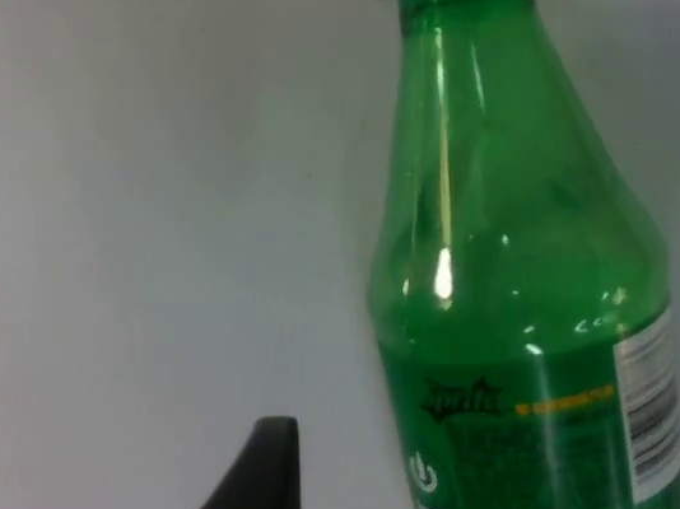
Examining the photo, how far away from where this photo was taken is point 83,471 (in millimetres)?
209

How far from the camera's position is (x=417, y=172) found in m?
0.162

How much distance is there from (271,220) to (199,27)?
0.161ft

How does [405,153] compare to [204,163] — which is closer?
[405,153]

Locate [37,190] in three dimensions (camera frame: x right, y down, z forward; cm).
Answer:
(-7.4, -1.6, 19.2)

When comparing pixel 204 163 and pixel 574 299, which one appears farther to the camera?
pixel 204 163

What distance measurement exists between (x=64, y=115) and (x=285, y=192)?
0.056 meters

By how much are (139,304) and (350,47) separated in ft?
0.273

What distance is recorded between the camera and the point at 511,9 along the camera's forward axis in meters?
0.156

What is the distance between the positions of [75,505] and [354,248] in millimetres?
103

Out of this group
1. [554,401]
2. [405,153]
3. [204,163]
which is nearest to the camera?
[554,401]

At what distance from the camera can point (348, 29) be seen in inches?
7.30

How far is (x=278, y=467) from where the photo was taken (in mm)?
95

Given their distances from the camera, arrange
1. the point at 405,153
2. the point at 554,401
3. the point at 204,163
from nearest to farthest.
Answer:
1. the point at 554,401
2. the point at 405,153
3. the point at 204,163

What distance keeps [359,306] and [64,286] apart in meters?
0.075

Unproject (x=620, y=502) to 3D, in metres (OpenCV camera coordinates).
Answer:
(0.053, 0.047, 0.149)

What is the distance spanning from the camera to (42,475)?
20.9 cm

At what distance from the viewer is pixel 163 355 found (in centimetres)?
20.2

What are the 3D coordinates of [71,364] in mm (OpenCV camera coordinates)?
(-69, 29, 202)

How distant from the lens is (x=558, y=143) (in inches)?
6.18

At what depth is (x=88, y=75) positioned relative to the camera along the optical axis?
0.186 meters

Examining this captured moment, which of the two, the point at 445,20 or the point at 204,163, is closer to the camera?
the point at 445,20

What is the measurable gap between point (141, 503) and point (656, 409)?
134 mm
